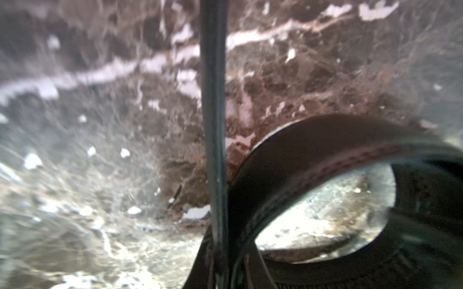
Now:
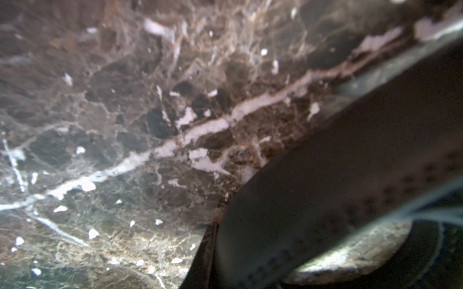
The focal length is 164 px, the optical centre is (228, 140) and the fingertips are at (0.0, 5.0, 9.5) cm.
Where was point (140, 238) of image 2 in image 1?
[95, 174]
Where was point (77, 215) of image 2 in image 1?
[18, 131]
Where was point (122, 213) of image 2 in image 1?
[82, 136]
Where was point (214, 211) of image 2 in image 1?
[190, 146]
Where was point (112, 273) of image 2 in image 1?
[43, 226]
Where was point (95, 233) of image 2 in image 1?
[36, 162]
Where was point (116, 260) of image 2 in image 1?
[54, 205]
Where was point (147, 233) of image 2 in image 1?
[107, 168]
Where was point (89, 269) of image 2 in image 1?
[7, 219]
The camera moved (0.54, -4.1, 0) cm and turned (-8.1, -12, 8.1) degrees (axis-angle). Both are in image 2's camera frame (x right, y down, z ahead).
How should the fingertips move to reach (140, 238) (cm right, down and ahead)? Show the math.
Match in image 1: (95, 174)
Lens distortion: small
Without the rotation = (95, 174) rotated by (8.1, 12, -8.1) degrees = (150, 161)
Parallax in y = 161 − 238 = -77 px
Pixels from centre = 161 − 140 = 21 px
Depth = (focal length × move down − pixels from centre × move ahead) / parallax = (164 × (-4.1) − 21 × 0) / (-77) = (-672.4 − 0) / (-77) = -672.4 / (-77) = 8.7 cm
Right of the camera ≈ -4.7 cm
Down from the camera ≈ 4.9 cm
Offset = (right, down, depth) − fingertips = (-4.7, 4.9, 8.7) − (0.0, 5.0, 9.5) = (-4.7, -0.1, -0.8) cm
Is that point where the fingertips would close? maybe
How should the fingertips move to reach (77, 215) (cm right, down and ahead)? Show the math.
Match in image 1: (18, 131)
Lens distortion: small
Without the rotation = (18, 131) rotated by (8.1, 12, -8.1) degrees = (89, 134)
Parallax in y = 134 − 215 = -81 px
Pixels from centre = 134 − 140 = -6 px
Depth = (focal length × move down − pixels from centre × move ahead) / parallax = (164 × (-4.1) − (-6) × 0) / (-81) = (-672.4 − 0) / (-81) = -672.4 / (-81) = 8.3 cm
Right of the camera ≈ -7.7 cm
Down from the camera ≈ 3.6 cm
Offset = (right, down, depth) − fingertips = (-7.7, 3.6, 8.3) − (0.0, 5.0, 9.5) = (-7.7, -1.4, -1.2) cm
Is that point where the fingertips would close? no
